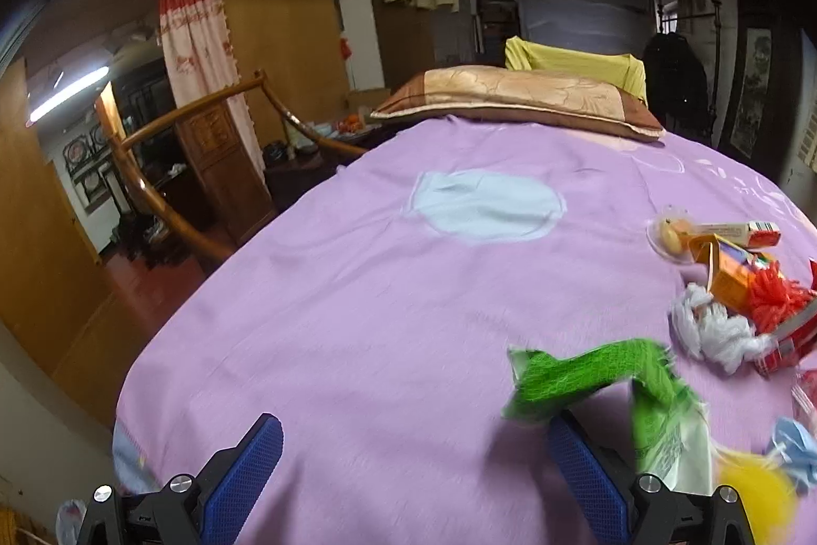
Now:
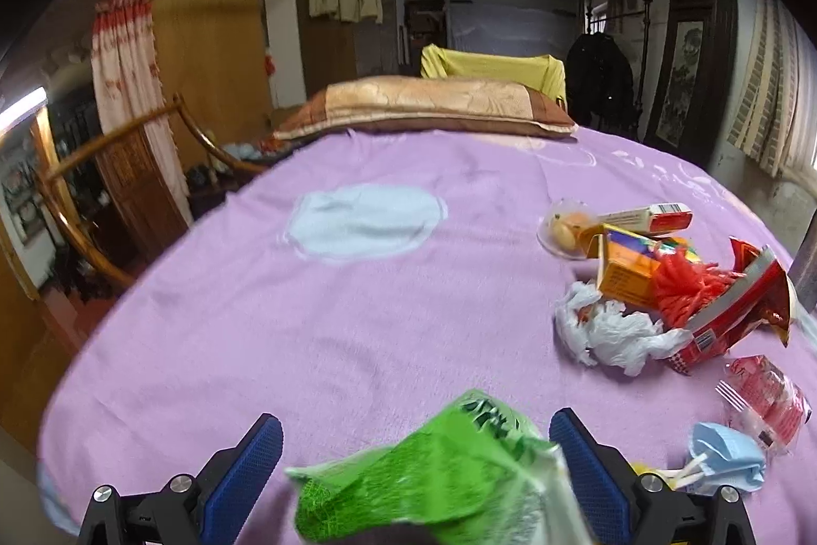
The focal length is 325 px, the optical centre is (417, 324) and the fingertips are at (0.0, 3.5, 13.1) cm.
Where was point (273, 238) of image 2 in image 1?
[397, 212]
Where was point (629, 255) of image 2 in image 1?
[734, 264]
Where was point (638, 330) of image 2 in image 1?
[739, 332]
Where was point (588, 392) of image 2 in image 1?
[697, 383]
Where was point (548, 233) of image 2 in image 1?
[657, 236]
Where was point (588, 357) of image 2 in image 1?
[699, 351]
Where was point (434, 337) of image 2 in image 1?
[575, 319]
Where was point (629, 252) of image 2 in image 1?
[733, 262]
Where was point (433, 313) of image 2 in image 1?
[570, 298]
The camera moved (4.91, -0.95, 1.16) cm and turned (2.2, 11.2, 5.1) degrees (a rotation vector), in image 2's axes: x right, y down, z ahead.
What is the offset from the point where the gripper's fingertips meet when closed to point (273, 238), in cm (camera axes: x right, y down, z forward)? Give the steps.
Match in image 1: (397, 212)
Lens distortion: too large to triangulate
Depth ≈ 26.6 cm
Right of the camera ≈ -13.0 cm
Down from the camera ≈ -7.7 cm
From the fingertips = (right, down, depth) − fingertips = (-13.0, -7.7, 26.6) − (0.0, 3.5, 13.1) = (-13.0, -11.2, 13.5) cm
Between the fingers? no
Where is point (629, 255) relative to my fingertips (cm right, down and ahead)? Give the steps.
Match in image 1: (734, 264)
Lens distortion: too large to triangulate
Depth ≈ 16.0 cm
Right of the camera ≈ 12.7 cm
Down from the camera ≈ -4.1 cm
From the fingertips = (right, down, depth) − fingertips = (12.7, -4.1, 16.0) − (0.0, 3.5, 13.1) = (12.7, -7.6, 2.9) cm
Between the fingers? no
